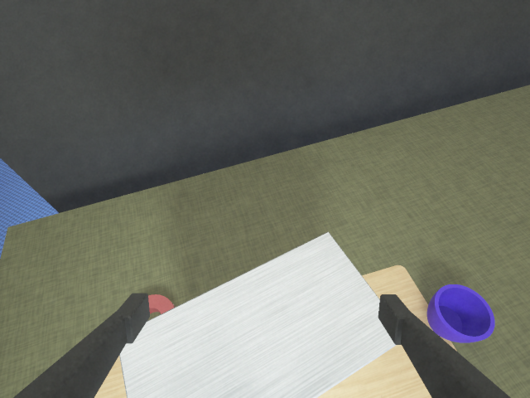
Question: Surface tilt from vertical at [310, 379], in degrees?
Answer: Around 90°

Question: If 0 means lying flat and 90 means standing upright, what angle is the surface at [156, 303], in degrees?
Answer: Around 0°

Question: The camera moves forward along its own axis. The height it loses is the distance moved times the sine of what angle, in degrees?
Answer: Around 53°

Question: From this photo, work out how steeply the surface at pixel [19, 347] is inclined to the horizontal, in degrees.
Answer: Around 0°

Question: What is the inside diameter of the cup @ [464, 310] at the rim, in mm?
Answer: Around 57 millimetres

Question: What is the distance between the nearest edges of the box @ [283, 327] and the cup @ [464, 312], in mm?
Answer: Around 128 millimetres

